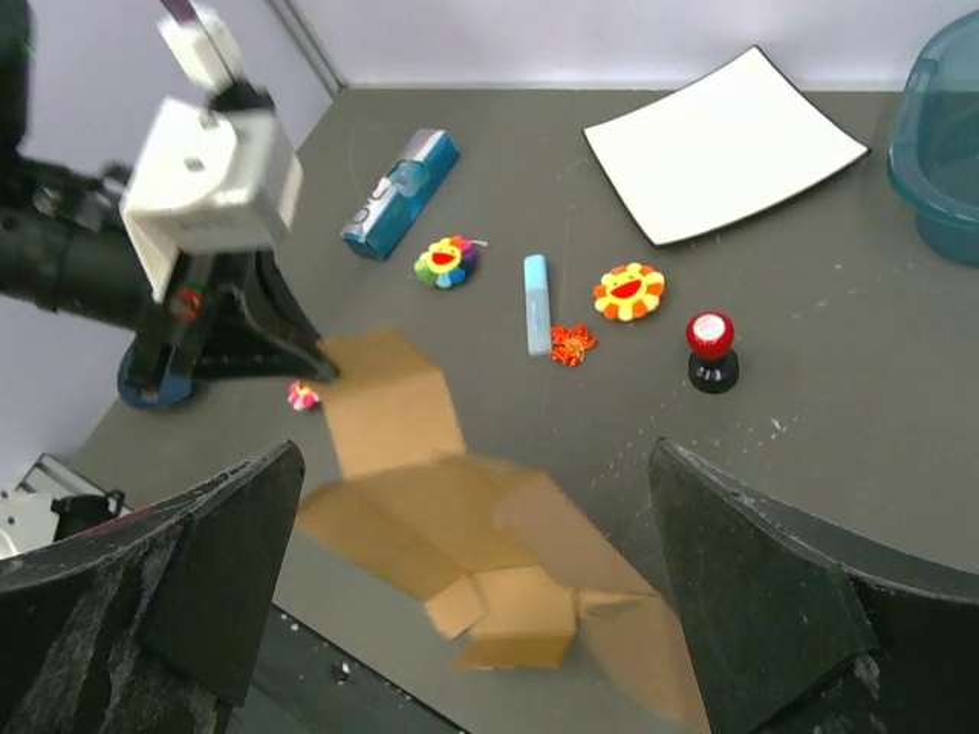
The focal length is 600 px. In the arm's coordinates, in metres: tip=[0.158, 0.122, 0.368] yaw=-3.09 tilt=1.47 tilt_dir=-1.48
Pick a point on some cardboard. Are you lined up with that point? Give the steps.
Cardboard: pixel (478, 535)
Where the gripper would land if it went straight down: (651, 657)
Error right in the picture ≈ -0.095 m
Error up in the picture ≈ 0.068 m
Picture right, in the arm's axes = (cos(yaw), sin(yaw)) = (cos(-3.09), sin(-3.09)) = (-0.999, -0.052)
Picture up, in the arm's axes = (-sin(yaw), cos(yaw)) = (0.052, -0.999)
Move = error right · picture right + error up · picture up = -0.095 · (-0.999, -0.052) + 0.068 · (0.052, -0.999) = (0.098, -0.063) m
Target = tip + move = (0.158, 0.122) + (0.098, -0.063) = (0.256, 0.059) m
Distance to move = √(0.098² + (-0.063)²) = 0.117 m
Lined up (within 0.02 m)? 0.117 ≥ 0.02, so no
